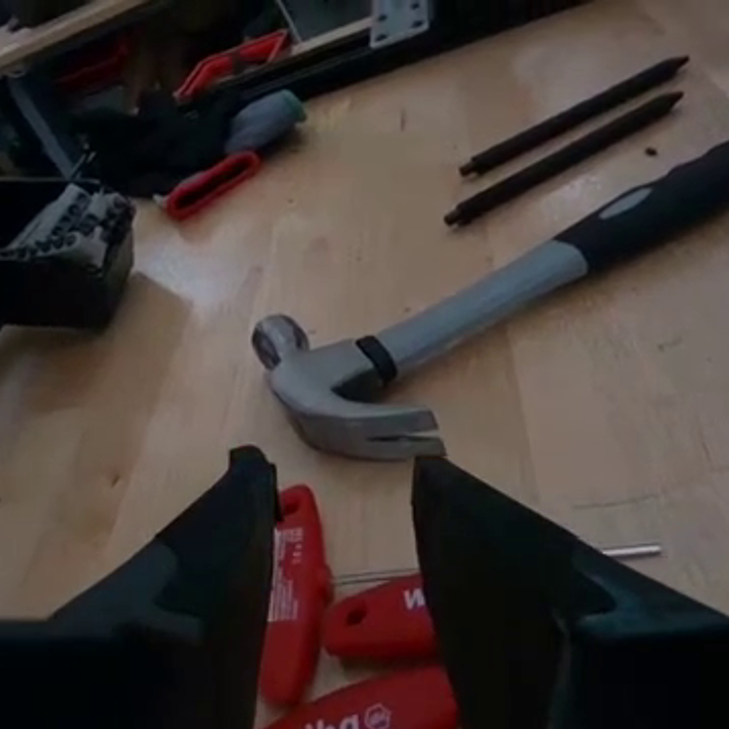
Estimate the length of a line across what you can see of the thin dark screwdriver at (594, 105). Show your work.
Real span: about 14.9 cm
Edge pixels: (461, 172), (687, 59)
Span in the image = sqrt((687 - 461)^2 + (172 - 59)^2) = 253 px
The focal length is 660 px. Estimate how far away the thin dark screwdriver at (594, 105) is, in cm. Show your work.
Distance = focal length * real span / span in the image = 660 * 14.9 / 253 = 38.9 cm
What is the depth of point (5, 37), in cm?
226.6
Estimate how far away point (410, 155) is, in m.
0.434
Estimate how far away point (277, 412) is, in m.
0.302
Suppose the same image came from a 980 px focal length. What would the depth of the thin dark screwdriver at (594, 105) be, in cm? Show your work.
Distance = focal length * real span / span in the image = 980 * 14.9 / 253 = 57.7 cm
